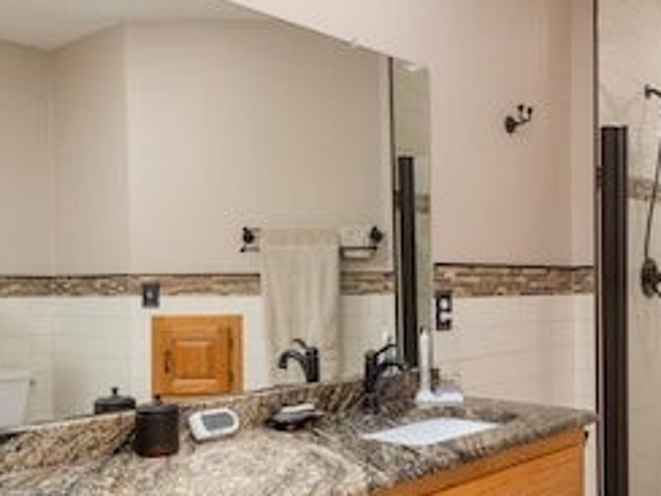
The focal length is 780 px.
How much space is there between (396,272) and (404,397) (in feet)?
1.27

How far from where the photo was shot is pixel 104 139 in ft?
6.09

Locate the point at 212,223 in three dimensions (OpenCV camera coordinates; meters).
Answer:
(-0.28, -0.06, 2.03)

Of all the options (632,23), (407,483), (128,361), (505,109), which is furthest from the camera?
(632,23)

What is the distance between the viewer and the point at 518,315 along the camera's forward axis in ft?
9.28

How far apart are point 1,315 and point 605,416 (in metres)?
2.29

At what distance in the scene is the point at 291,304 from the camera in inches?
84.9

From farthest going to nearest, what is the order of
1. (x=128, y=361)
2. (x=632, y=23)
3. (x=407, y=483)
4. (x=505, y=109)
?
(x=632, y=23)
(x=505, y=109)
(x=128, y=361)
(x=407, y=483)

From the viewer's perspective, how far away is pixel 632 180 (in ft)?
10.6

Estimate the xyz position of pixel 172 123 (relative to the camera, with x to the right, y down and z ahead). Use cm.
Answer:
(-36, -29, 197)

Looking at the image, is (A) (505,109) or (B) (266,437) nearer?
(B) (266,437)

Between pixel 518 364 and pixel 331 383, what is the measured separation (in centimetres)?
93

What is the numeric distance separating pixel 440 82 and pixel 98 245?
1.25m

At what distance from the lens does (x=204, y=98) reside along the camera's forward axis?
79.7 inches

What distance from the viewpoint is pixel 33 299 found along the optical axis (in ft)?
5.72

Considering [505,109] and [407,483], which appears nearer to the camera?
[407,483]

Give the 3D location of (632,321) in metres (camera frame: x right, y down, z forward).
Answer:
(1.30, 0.31, 3.16)

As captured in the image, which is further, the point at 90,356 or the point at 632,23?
the point at 632,23

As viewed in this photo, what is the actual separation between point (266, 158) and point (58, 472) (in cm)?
93

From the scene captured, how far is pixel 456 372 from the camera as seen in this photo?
2.57 m

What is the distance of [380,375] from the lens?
2.28 meters

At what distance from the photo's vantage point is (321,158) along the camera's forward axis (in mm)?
2241

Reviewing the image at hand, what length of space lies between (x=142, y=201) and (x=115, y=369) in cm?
39
